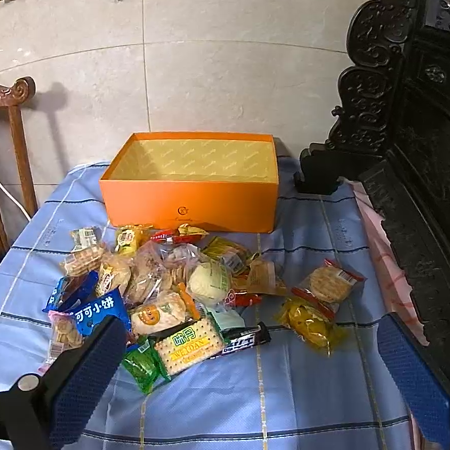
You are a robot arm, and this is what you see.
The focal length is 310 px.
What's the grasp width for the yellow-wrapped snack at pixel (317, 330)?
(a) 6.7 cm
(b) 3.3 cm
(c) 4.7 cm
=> c
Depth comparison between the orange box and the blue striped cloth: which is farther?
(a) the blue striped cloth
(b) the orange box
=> b
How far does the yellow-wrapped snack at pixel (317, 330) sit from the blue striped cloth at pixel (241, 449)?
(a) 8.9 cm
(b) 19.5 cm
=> b
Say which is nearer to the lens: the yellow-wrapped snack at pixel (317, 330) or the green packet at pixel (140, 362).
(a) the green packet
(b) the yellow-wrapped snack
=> a
